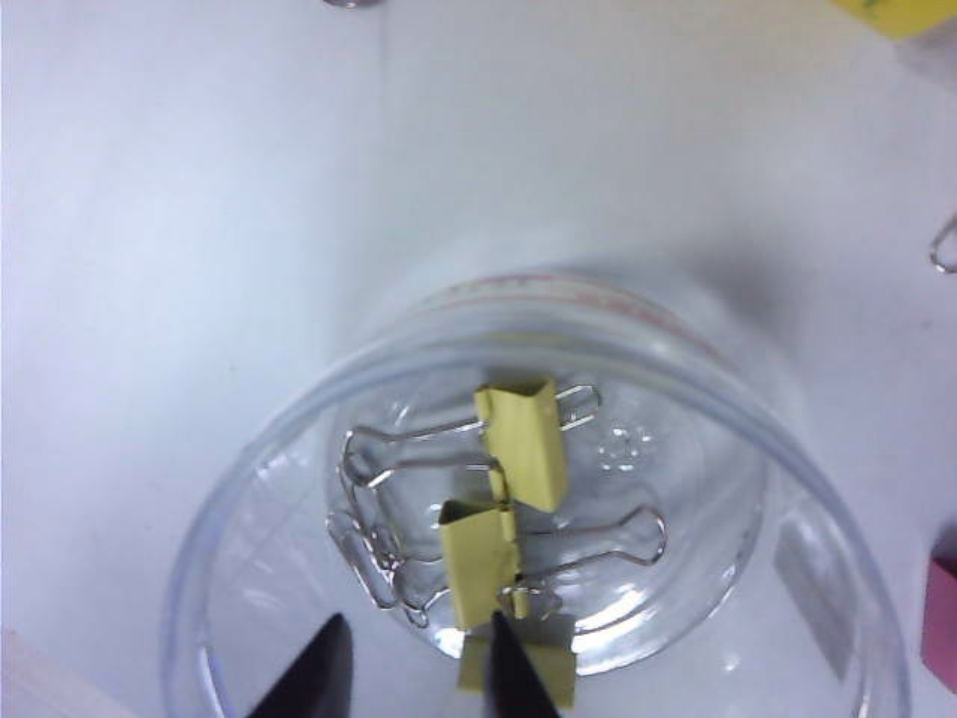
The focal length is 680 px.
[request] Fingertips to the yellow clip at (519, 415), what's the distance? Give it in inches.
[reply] 2.1
